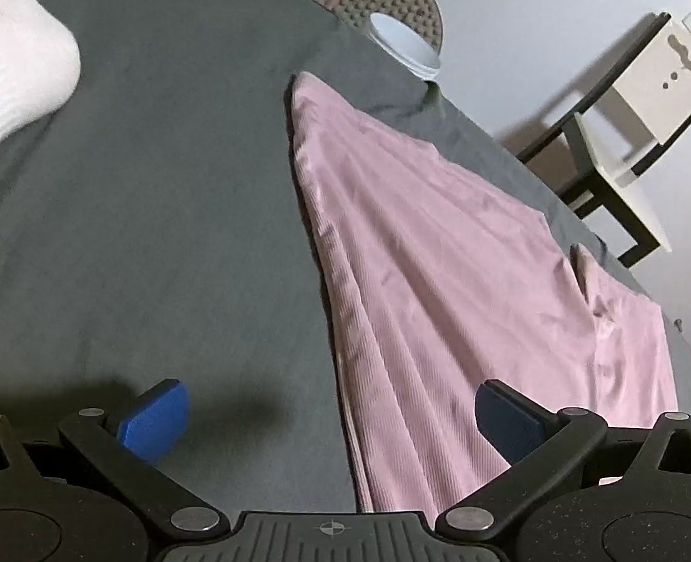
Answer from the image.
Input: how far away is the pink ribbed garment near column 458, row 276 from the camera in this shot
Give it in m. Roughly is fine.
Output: 0.31
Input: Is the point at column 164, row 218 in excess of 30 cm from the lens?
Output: no
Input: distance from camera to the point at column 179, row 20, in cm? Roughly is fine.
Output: 30
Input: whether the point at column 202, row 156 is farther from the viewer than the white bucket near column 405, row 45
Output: no
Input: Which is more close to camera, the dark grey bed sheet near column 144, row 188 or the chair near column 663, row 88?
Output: dark grey bed sheet
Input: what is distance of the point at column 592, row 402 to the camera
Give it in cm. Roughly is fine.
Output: 33
